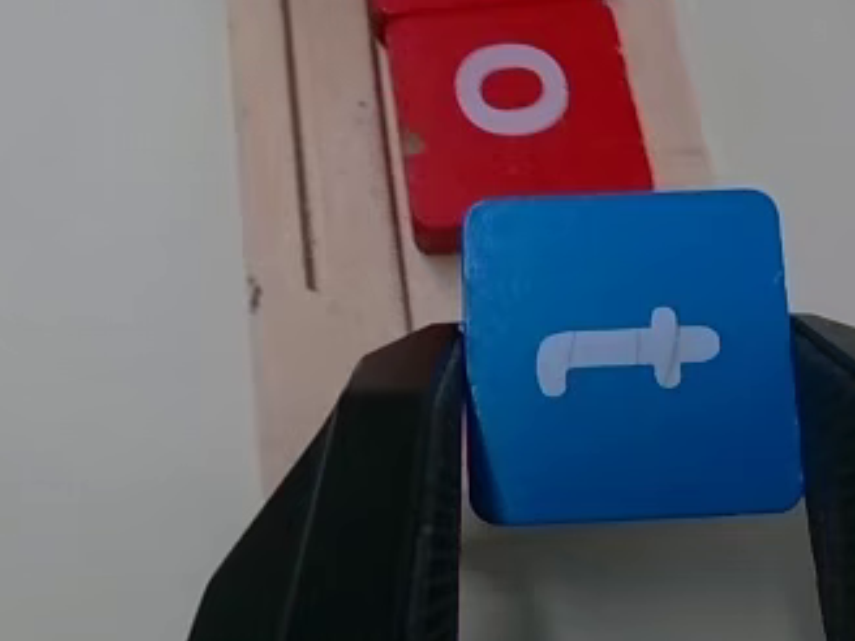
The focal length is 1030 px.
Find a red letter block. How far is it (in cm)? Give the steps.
Location: (514, 100)
Edge pixels: (402, 138), (632, 105)
Span in the image = √((632 − 402)² + (138 − 105)²) = 232 px
Physical span ≈ 2.8 cm
Distance from the camera = focal length × physical span ÷ span in the image = 1030 × 2.8 ÷ 232 = 12.4 cm
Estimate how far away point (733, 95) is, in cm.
13.8
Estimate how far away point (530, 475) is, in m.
0.09
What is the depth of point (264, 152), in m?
0.13
